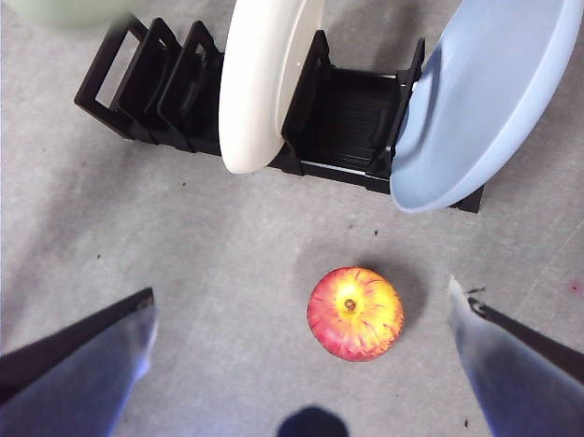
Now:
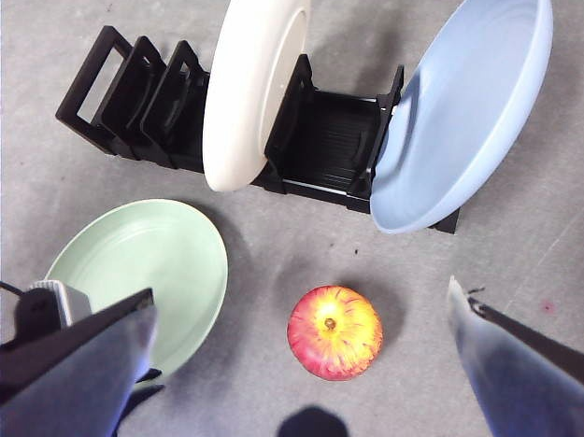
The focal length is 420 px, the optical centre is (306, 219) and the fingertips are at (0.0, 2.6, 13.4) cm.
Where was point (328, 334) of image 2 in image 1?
[348, 315]
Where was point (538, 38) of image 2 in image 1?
[569, 4]
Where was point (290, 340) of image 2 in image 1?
[310, 321]
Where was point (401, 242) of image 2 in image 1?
[422, 222]
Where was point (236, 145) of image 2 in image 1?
[253, 125]
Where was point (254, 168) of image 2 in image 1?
[271, 149]
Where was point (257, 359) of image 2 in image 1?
[278, 340]
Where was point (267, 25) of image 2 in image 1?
out of view
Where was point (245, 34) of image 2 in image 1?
[260, 8]
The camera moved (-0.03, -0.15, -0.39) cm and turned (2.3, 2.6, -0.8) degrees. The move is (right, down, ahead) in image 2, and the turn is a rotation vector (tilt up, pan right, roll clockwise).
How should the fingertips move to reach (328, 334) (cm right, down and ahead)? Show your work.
Same point in image 1: (348, 315)
Lens distortion: small
Without the rotation = (348, 315) rotated by (-2.3, -2.6, 0.8) degrees = (328, 333)
Parallax in y = 333 - 334 = -1 px, too small to triangulate
Depth by eye ≈ 31.1 cm
Right of the camera = (x - centre x) * depth / focal length = (328 - 306) * 31.1 / 420 = 1.6 cm
Down from the camera = (y - centre y) * depth / focal length = (334 - 219) * 31.1 / 420 = 8.5 cm
Offset = (right, down, depth) - fingertips = (1.6, 8.5, 31.1) - (0.0, 2.6, 13.4) = (1.6, 5.9, 17.7) cm
Between the fingers? no
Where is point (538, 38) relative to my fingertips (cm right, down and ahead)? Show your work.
Same point in image 1: (569, 4)
Lens distortion: small
Without the rotation = (569, 4) rotated by (-2.3, -2.6, 0.8) degrees = (541, 34)
Parallax in y = 34 - 38 = -4 px, too small to triangulate
Depth by eye ≈ 21.5 cm
Right of the camera = (x - centre x) * depth / focal length = (538 - 306) * 21.5 / 420 = 11.9 cm
Down from the camera = (y - centre y) * depth / focal length = (38 - 219) * 21.5 / 420 = -9.3 cm
Offset = (right, down, depth) - fingertips = (11.9, -9.3, 21.5) - (0.0, 2.6, 13.4) = (11.9, -11.9, 8.1) cm
Between the fingers? no
